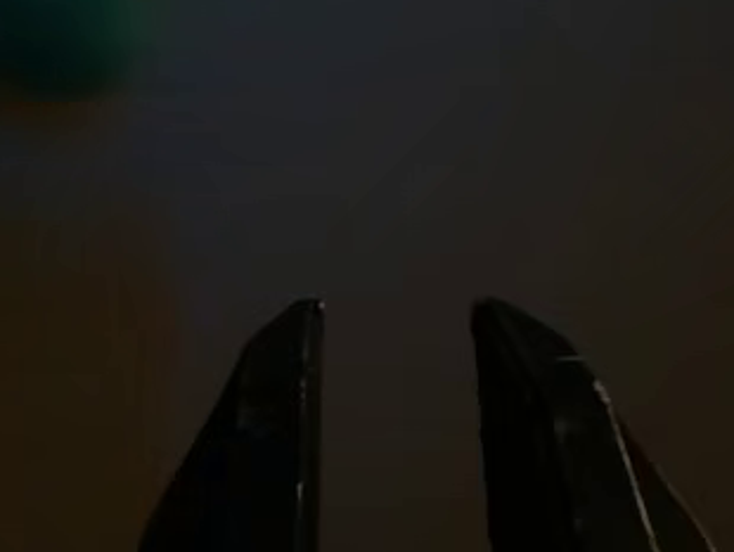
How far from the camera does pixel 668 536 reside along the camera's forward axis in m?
0.077

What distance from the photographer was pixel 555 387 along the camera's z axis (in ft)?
0.296

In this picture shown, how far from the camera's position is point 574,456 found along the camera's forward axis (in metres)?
0.083

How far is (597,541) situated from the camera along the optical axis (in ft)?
0.250
